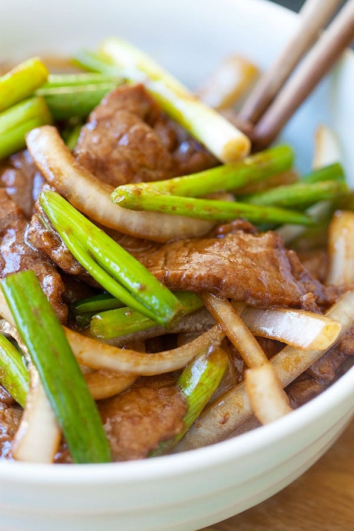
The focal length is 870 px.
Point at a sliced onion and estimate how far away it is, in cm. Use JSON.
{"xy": [101, 193], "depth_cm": 22.3}
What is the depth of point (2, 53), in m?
0.30
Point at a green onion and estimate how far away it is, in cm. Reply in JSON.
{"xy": [207, 208], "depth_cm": 23.3}
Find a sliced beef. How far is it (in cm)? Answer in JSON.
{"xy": [235, 269], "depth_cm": 21.5}
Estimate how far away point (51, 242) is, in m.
0.22
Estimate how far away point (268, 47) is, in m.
0.31
